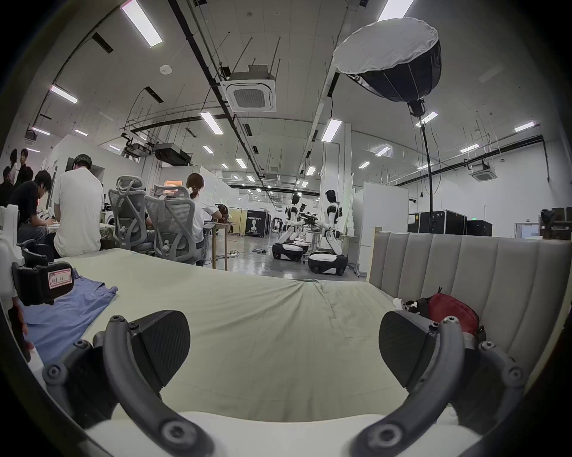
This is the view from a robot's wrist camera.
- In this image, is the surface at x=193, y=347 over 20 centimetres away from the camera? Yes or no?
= yes
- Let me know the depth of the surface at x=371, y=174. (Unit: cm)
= 690.3
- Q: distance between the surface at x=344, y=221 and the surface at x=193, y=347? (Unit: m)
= 3.506
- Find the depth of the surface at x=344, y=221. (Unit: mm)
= 3463
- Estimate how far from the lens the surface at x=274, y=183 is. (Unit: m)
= 8.284
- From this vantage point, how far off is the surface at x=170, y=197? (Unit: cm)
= 114.0
